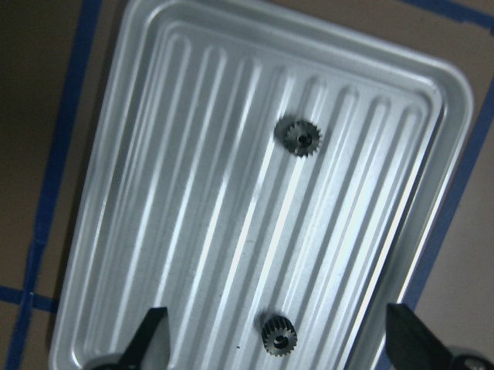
1. How wide is the small dark toothed gear at pixel column 279, row 333, for grasping purposes? No need to be exact. Answer in a sentence.
The span of the small dark toothed gear at pixel column 279, row 333 from edge to edge is 21mm.
2. depth from camera for the ribbed silver tray
No need to be exact. Answer in a sentence.
From where the picture was taken, the ribbed silver tray is about 218mm away.
